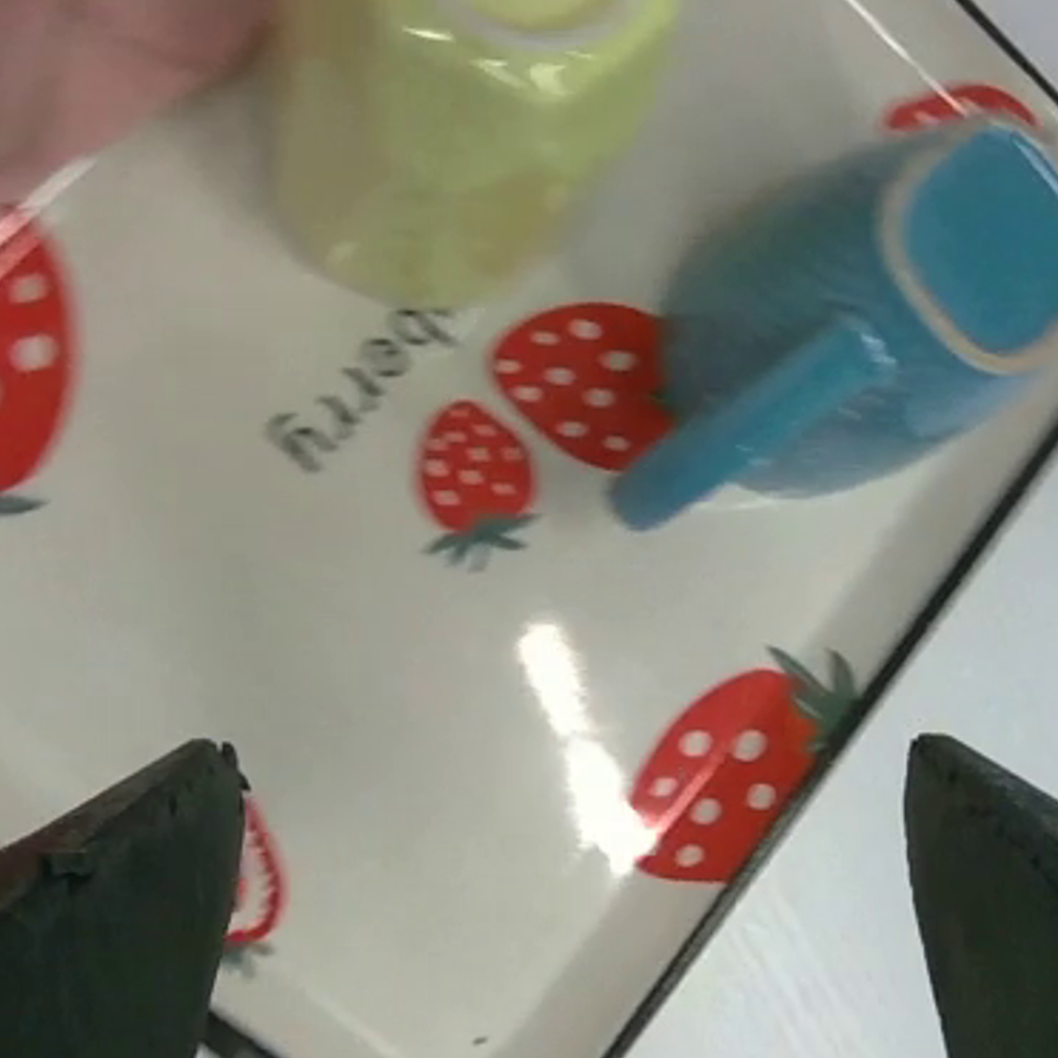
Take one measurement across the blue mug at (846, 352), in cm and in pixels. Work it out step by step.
Real span: about 7.1 cm
Edges: (759, 203), (910, 461)
Span in the image = sqrt((910 - 759)^2 + (461 - 203)^2) = 299 px
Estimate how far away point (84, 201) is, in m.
0.301
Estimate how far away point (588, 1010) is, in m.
0.326
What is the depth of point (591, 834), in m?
0.331
